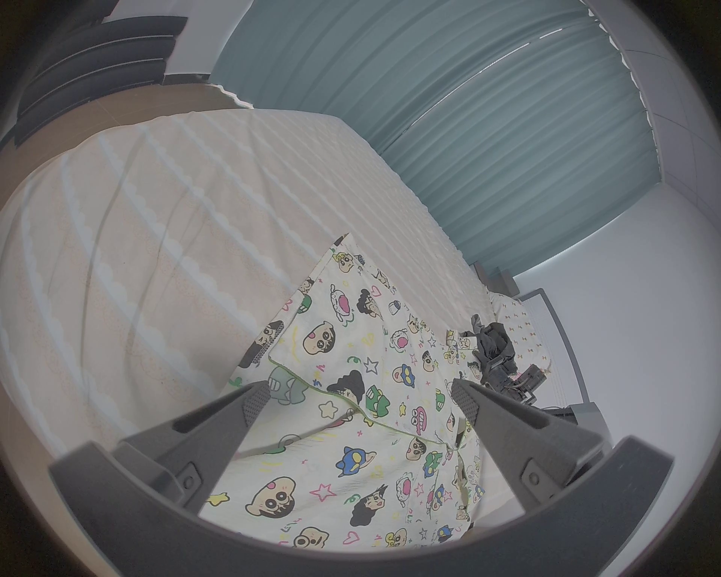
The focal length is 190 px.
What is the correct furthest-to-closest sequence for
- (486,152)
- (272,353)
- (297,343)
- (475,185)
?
(475,185), (486,152), (297,343), (272,353)

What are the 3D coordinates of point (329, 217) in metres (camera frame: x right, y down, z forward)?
(-0.059, -0.144, 0.380)

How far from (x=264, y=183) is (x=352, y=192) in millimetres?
271

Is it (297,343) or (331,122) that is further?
(331,122)

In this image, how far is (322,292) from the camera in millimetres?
274

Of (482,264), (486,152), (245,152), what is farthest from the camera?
(482,264)

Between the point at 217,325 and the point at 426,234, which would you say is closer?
the point at 217,325

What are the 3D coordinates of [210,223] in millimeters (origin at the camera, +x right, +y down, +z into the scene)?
(-186, -81, 201)

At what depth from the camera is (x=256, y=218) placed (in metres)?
0.256

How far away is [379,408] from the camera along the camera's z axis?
0.241 meters

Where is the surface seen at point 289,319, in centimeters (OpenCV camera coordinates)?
(-8.2, 3.7, 22.0)

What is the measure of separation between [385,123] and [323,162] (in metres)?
0.972

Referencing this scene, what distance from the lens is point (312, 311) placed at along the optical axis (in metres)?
0.246

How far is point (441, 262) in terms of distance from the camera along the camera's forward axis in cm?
78.4

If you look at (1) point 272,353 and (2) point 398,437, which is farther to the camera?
(2) point 398,437

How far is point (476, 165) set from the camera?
110.2 cm

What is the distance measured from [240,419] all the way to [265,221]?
0.879ft

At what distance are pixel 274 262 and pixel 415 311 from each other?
0.322m

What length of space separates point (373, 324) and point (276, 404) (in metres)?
0.189

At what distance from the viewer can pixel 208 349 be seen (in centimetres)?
15.0

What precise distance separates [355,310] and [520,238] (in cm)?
189.2

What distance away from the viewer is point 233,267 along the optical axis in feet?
0.666

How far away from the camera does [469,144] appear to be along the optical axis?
3.340ft
